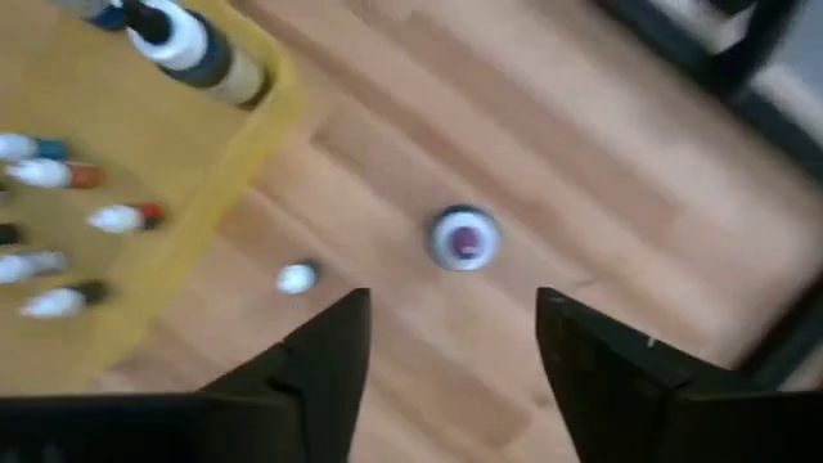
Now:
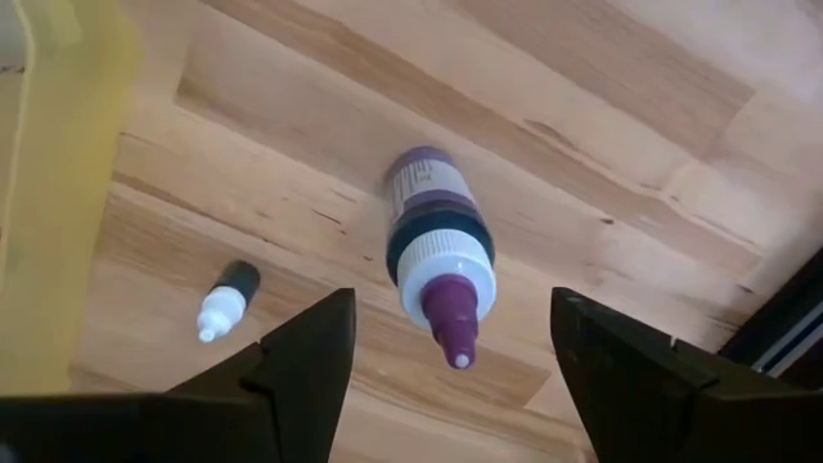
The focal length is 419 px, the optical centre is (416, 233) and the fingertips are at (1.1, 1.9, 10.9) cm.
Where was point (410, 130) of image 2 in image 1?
[453, 190]
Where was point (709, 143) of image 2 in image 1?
[654, 238]
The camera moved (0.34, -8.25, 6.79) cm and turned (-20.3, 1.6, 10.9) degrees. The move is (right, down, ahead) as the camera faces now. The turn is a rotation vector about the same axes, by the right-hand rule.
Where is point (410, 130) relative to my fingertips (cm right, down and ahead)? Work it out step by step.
Match in image 1: (453, 190)
Lens distortion: small
With the camera's turn undone = (453, 190) rotated by (20.3, -1.6, -10.9) degrees = (420, 22)
Disparity in y = 22 - 130 = -108 px
Pixels from centre = 22 - 233 = -211 px
Depth = (focal length * move down - pixels from centre * move ahead) / disparity = (419 * (-8.25) - (-211) * 6.79) / (-108) = (-3456.75 - (-1432.69)) / (-108) = -2024.06 / (-108) = 18.7 cm
Right of the camera = (x - centre x) * depth / focal length = (410 - 416) * 18.7 / 419 = -0.3 cm
Down from the camera = (y - centre y) * depth / focal length = (130 - 233) * 18.7 / 419 = -4.6 cm
From the fingertips = (right, down, depth) - fingertips = (-0.3, -4.6, 18.7) - (1.1, 1.9, 10.9) = (-1.4, -6.5, 7.8) cm
If I closed now, would that point be between the fingertips? no
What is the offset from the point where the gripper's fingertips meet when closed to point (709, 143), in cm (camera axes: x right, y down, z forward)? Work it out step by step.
Match in image 1: (654, 238)
Lens distortion: small
With the camera's turn undone = (654, 238) rotated by (20.3, -1.6, -10.9) degrees = (639, 37)
Disparity in y = 37 - 143 = -106 px
Pixels from centre = 37 - 233 = -196 px
Depth = (focal length * move down - pixels from centre * move ahead) / disparity = (419 * (-8.25) - (-196) * 6.79) / (-106) = (-3456.75 - (-1330.84)) / (-106) = -2125.91 / (-106) = 20.1 cm
Right of the camera ≈ 14.2 cm
Down from the camera ≈ -4.4 cm
From the fingertips = (right, down, depth) - fingertips = (14.2, -4.4, 20.1) - (1.1, 1.9, 10.9) = (13.1, -6.3, 9.2) cm
If I closed now, would that point be between the fingertips? no
